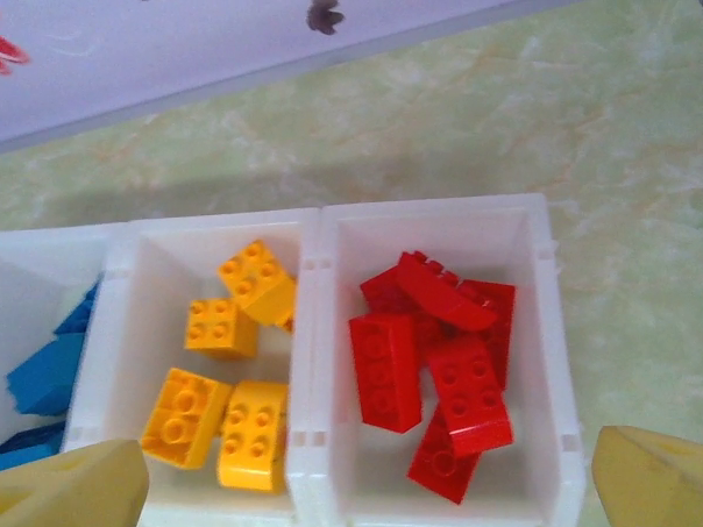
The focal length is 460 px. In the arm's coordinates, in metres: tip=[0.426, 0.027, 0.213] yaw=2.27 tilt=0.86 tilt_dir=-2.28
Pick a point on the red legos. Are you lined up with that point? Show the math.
Red legos: pixel (464, 387)
Spot straight below the gripper: (424, 465)
Gap right in the picture ≈ 0.026 m
Gap up in the picture ≈ 0.038 m
Picture right, in the arm's axes = (cos(yaw), sin(yaw)) = (cos(2.27), sin(2.27)) = (-0.644, 0.765)
Picture up, in the arm's axes = (-sin(yaw), cos(yaw)) = (-0.765, -0.644)
Move = gap right × picture right + gap up × picture up = 0.026 × (-0.644, 0.765) + 0.038 × (-0.765, -0.644) = (-0.046, -0.005) m
Goal = tip + move = (0.426, 0.027) + (-0.046, -0.005) = (0.380, 0.022) m
Distance to move = √((-0.046)² + (-0.005)²) = 0.046 m
Lined up (within 0.02 m)? 0.046 ≥ 0.02, so no
